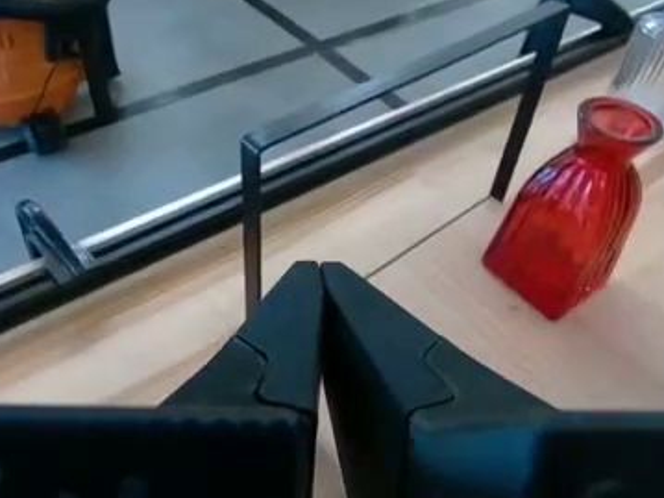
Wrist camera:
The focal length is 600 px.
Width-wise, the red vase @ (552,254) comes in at 5.3 centimeters.
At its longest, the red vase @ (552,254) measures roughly 11.5 centimeters.
